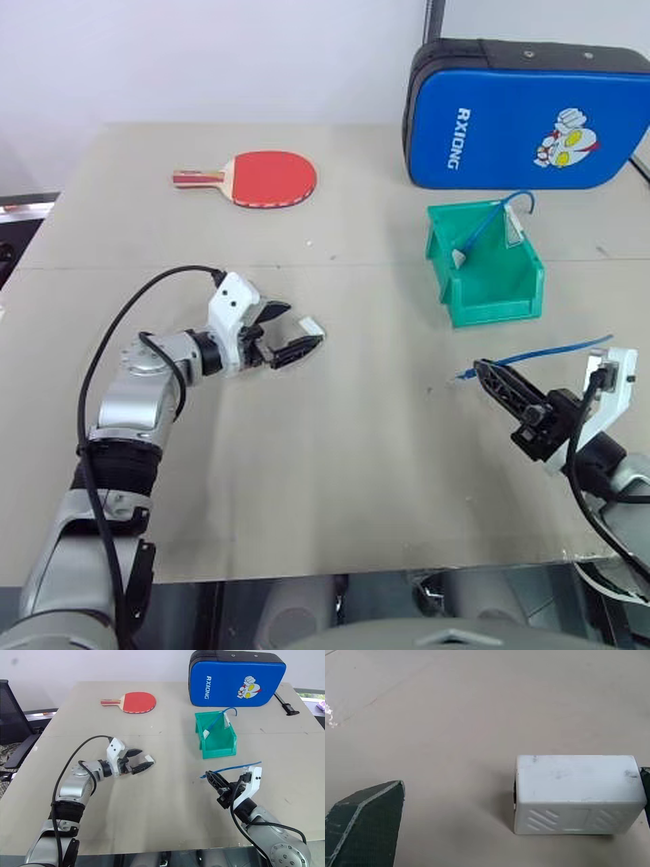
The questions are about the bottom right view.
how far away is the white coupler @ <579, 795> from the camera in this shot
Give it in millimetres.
94

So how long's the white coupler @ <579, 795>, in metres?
0.035

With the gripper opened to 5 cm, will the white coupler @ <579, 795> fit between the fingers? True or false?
true

